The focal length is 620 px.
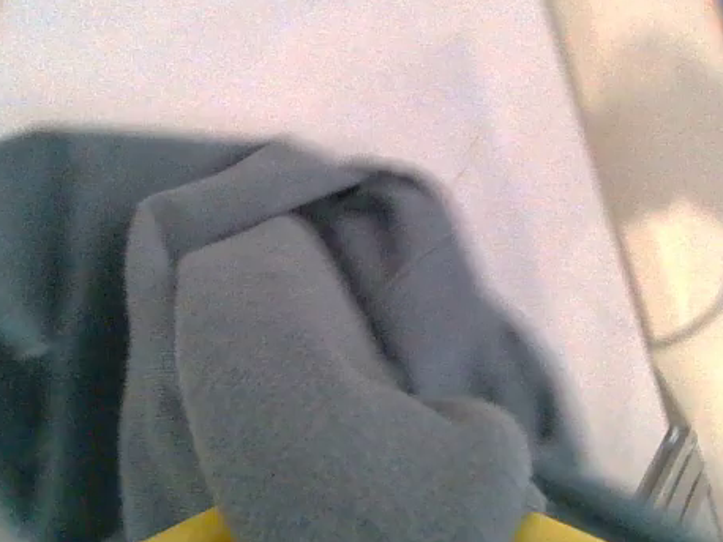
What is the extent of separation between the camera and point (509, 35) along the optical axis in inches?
19.74

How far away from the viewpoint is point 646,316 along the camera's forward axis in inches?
25.98

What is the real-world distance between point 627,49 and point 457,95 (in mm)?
265

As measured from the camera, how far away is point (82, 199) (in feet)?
0.732

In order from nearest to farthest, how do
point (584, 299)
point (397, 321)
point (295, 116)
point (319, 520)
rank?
point (319, 520) → point (397, 321) → point (295, 116) → point (584, 299)

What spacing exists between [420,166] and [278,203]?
147 mm

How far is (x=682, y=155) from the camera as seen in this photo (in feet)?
1.933

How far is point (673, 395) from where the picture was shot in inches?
26.34

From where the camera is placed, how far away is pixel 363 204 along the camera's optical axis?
0.292 metres

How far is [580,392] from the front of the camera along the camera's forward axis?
49.3 cm

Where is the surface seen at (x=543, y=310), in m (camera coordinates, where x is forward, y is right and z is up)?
(0.470, 0.138, -0.030)

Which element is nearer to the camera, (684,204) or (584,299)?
(584,299)

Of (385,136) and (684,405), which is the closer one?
(385,136)

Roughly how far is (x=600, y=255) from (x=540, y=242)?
0.112 metres

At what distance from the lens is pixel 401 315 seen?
0.277 m

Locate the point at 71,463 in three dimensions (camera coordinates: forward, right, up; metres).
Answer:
(0.204, -0.096, -0.064)

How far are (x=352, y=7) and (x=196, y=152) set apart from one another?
155 mm

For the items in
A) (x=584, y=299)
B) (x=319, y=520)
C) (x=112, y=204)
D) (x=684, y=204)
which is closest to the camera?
(x=319, y=520)

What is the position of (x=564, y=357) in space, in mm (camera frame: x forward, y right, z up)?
(482, 157, -67)

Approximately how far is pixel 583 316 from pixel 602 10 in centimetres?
30.2

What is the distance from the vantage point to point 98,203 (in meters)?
0.227

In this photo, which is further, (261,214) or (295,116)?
(295,116)

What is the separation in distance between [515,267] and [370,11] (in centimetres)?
20.2
